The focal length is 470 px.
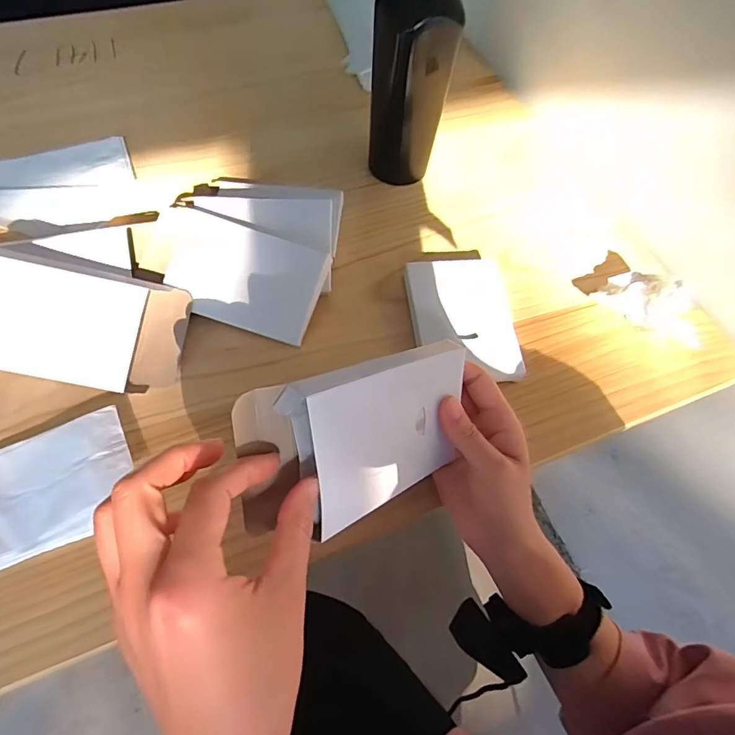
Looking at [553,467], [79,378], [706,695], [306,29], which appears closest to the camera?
[706,695]

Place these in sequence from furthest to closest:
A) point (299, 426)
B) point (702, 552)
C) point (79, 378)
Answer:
1. point (702, 552)
2. point (79, 378)
3. point (299, 426)

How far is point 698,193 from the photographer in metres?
0.44

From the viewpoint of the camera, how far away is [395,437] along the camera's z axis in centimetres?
28.4

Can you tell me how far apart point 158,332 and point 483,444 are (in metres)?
0.28

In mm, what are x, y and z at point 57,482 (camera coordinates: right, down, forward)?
(-219, 81, 333)

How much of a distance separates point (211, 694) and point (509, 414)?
23.0 centimetres

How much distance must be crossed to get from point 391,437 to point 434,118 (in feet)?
1.18

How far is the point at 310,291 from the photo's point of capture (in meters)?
0.41

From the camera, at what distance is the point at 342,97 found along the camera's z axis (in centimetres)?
60.2

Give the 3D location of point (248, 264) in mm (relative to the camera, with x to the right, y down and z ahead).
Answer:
(-102, -89, 406)

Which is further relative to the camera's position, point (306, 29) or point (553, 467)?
point (553, 467)

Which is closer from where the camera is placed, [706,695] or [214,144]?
[706,695]

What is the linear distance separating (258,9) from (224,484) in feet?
2.57

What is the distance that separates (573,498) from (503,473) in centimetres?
59.2

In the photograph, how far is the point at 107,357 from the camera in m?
0.37

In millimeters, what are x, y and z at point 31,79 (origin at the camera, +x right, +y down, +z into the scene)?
(-419, -360, 588)

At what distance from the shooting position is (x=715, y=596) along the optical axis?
59.3cm

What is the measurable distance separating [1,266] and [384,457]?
34.2 cm

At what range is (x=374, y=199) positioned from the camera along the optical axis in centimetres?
51.5

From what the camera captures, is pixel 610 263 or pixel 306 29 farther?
pixel 306 29

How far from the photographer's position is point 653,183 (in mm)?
497

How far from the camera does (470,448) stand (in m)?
0.30
